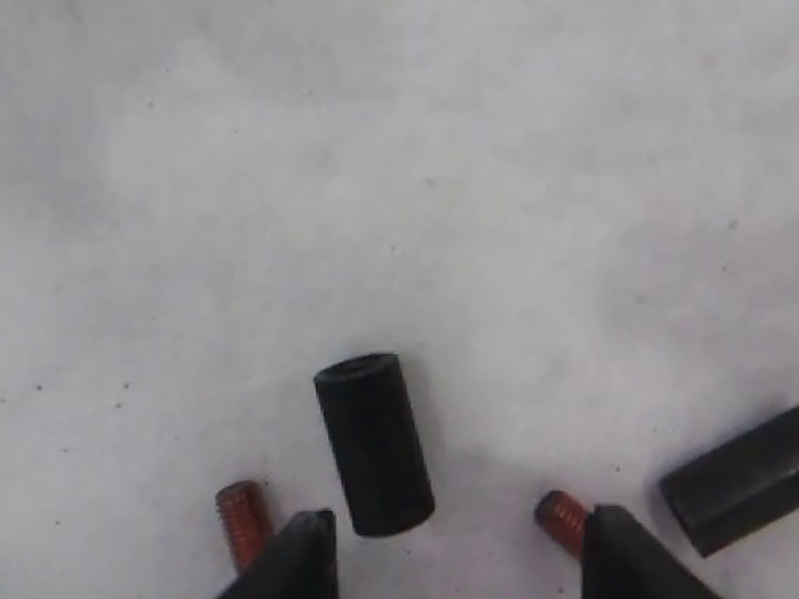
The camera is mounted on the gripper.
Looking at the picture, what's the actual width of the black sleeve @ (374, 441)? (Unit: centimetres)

1.7

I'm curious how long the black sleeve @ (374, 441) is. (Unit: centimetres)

3.8

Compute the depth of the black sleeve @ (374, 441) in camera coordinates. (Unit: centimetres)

14.8

